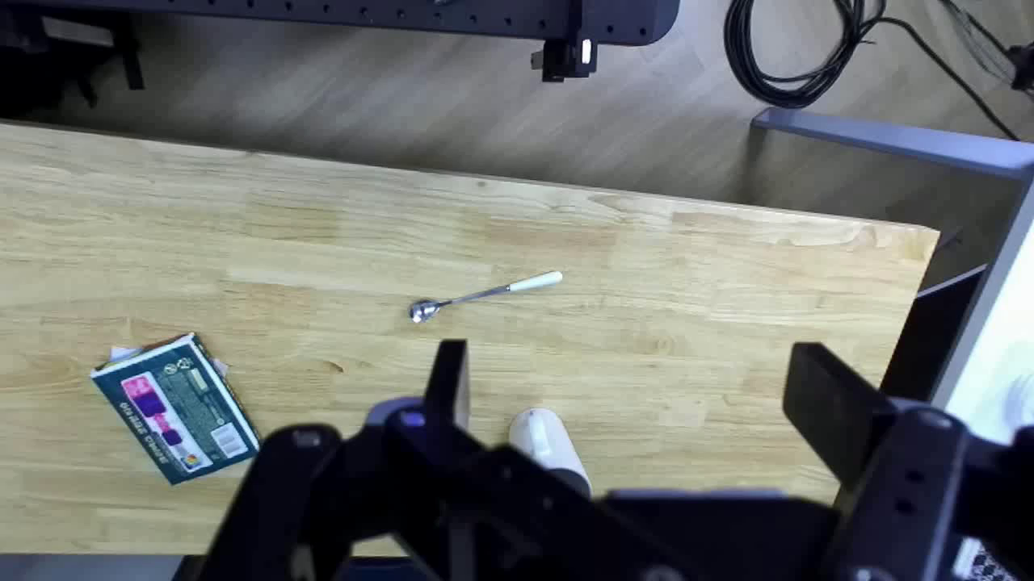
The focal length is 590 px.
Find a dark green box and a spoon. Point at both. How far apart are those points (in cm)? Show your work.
Dark green box: at (178, 409), depth: about 65.1 cm
Spoon: at (485, 294), depth: about 67.3 cm
Difference across the image: about 35.8 cm
Depth difference = 67.3 - 65.1 = 2.2 cm
Straight-line distance = sqrt(difference across the image^2 + depth difference^2) = sqrt(35.8^2 + 2.2^2) = 35.9 cm
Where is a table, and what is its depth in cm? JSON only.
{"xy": [686, 307], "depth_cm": 71.0}
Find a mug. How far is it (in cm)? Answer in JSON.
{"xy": [550, 444], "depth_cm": 64.5}
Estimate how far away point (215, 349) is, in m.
0.659
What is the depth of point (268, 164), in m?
0.597
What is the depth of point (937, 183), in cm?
147.8
